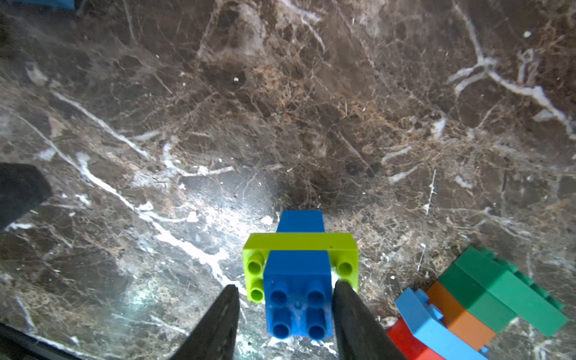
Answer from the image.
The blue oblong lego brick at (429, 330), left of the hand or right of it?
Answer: Right
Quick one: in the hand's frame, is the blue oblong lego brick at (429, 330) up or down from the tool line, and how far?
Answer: Down by 2.9 inches
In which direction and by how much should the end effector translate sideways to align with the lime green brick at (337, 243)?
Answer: Right by 1.1 inches
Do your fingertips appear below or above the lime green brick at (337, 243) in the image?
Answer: Below
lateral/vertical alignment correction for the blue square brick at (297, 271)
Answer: Right by 0.2 inches, up by 0.4 inches
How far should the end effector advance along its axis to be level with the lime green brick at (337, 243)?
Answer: 0.9 inches
